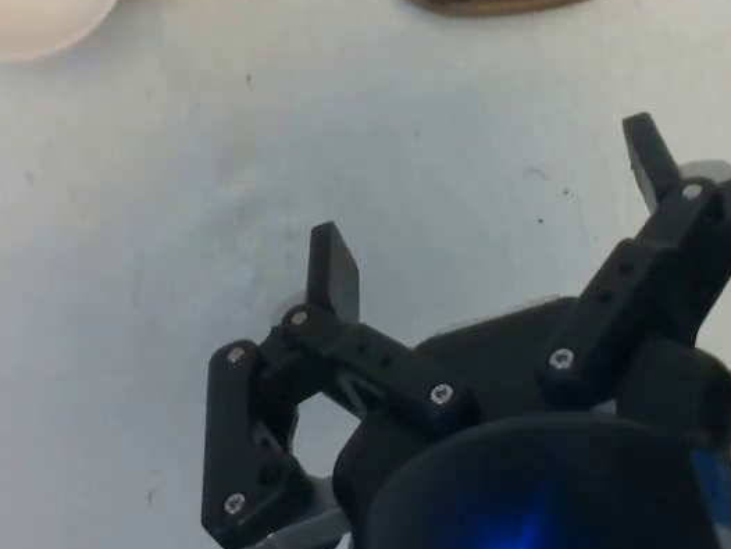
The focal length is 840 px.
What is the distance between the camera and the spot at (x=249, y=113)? ~409 mm
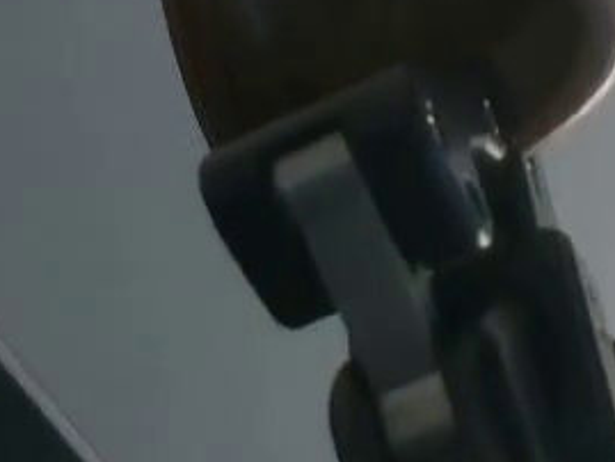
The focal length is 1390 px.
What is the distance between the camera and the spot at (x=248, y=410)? ~1405 mm
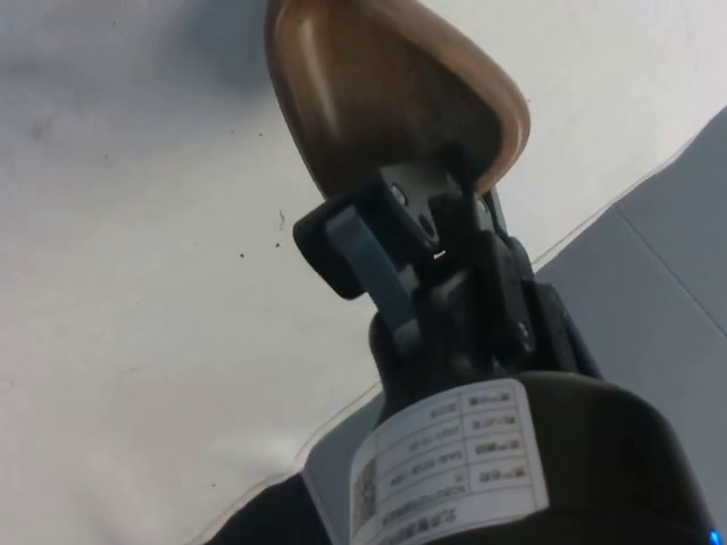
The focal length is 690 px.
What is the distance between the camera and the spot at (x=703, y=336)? ~985 mm
